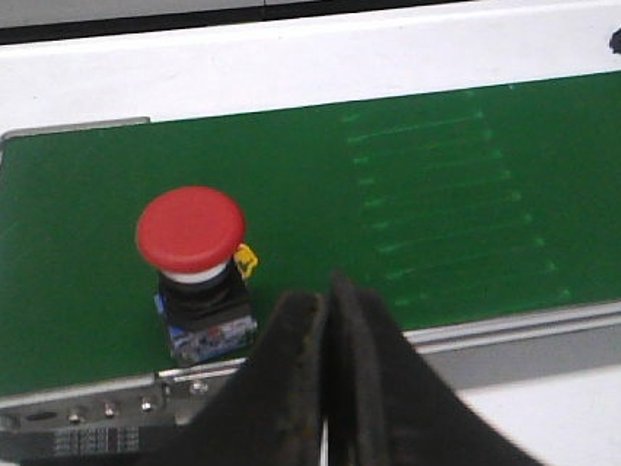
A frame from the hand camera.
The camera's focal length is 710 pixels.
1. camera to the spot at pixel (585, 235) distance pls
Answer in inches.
It's about 13.6 inches away.
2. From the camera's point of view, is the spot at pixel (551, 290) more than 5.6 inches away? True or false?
true
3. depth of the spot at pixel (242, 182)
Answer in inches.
14.4 inches, roughly.
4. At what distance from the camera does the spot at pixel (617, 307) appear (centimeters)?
It's about 32.8 centimeters away.
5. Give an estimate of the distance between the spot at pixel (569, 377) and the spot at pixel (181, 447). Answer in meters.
approx 0.342 meters
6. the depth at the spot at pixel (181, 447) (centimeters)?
That's 7.3 centimeters.
